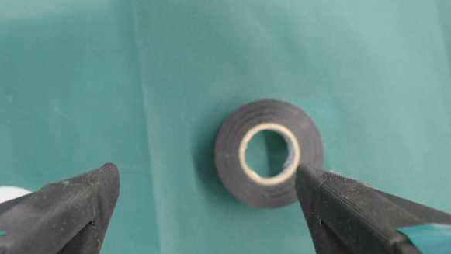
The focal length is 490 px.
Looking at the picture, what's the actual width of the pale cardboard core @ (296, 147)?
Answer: I'd estimate 37 millimeters.
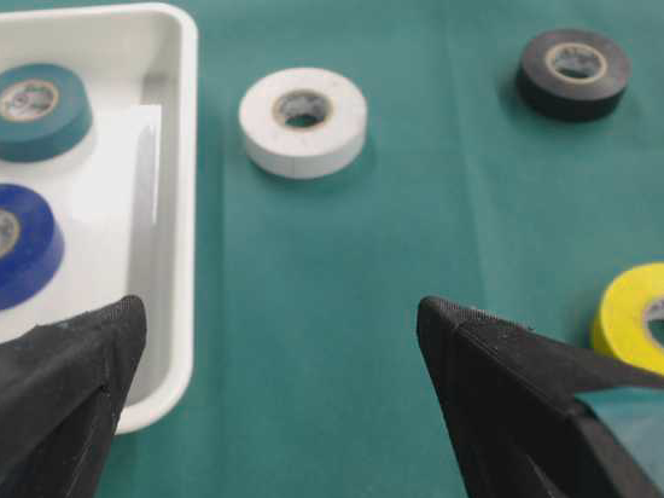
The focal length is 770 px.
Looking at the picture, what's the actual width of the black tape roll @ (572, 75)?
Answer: I'd estimate 63 millimeters.
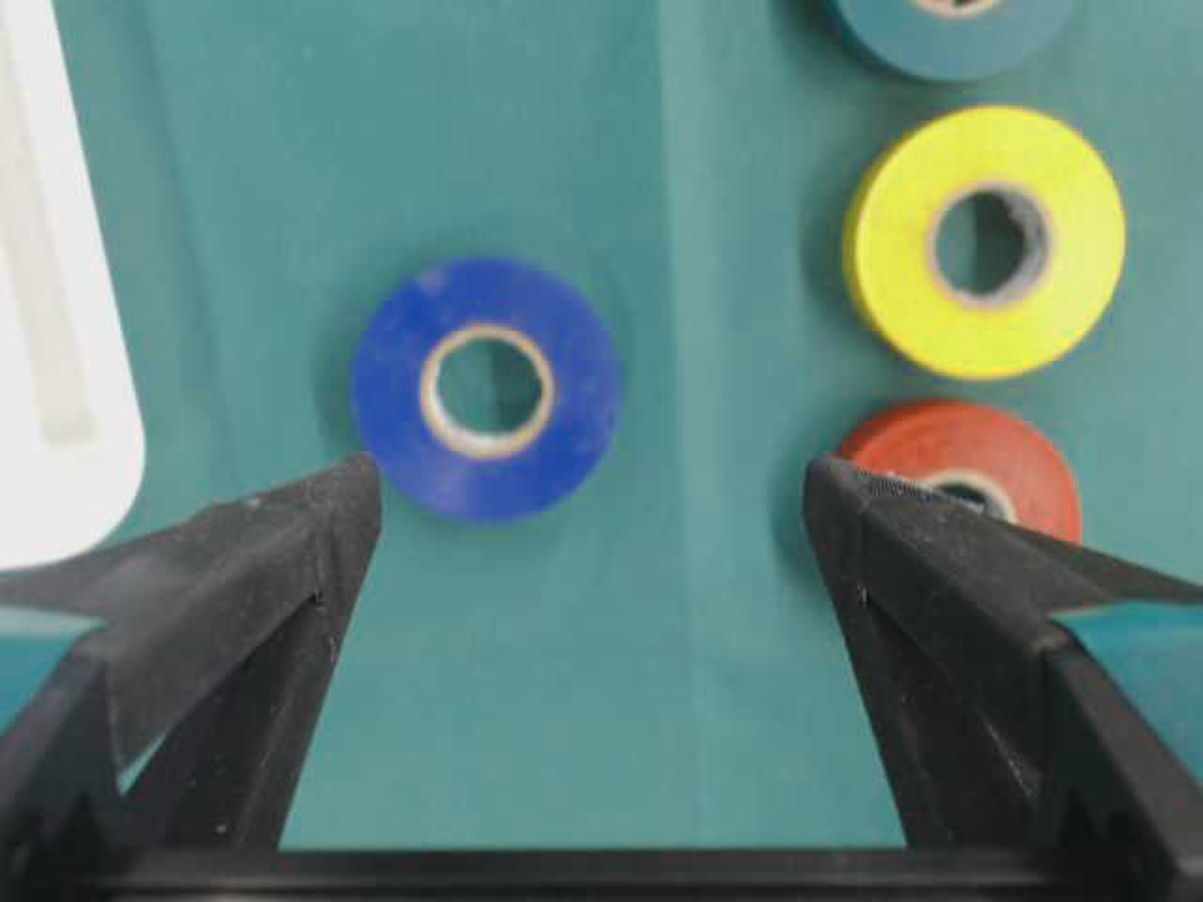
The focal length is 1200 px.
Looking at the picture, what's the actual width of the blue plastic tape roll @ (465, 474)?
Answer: I'd estimate 74 millimeters.
